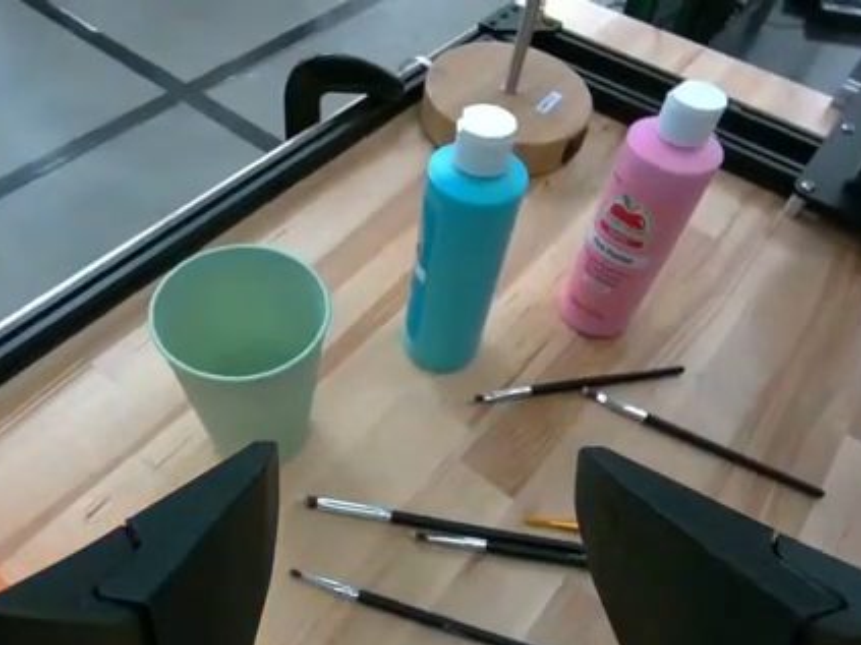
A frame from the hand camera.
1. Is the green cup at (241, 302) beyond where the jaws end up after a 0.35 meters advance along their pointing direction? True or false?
False
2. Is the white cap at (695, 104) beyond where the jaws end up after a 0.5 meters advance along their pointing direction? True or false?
False
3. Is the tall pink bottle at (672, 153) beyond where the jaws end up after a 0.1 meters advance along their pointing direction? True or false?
True
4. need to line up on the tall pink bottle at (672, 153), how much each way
The lateral and vertical move bringing the gripper in line with the tall pink bottle at (672, 153) is 0.143 meters to the right and 0.046 meters up.
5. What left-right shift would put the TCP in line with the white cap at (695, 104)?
To line the gripper up with the white cap at (695, 104), it needs to move 0.147 meters to the right.
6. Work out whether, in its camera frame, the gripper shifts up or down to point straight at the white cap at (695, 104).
Judging by the wrist camera, the tool tip reaches alignment with the white cap at (695, 104) by moving up.
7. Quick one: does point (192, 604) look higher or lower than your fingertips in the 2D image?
In the 2D image, point (192, 604) appears lower than the fingertips.
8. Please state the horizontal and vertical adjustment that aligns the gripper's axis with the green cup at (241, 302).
To line the gripper up with the green cup at (241, 302) in its own frame, it should move 0.078 meters to the left and 0.028 meters down.
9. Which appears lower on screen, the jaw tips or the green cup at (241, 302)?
In the shot, the jaw tips appear lower than the green cup at (241, 302).
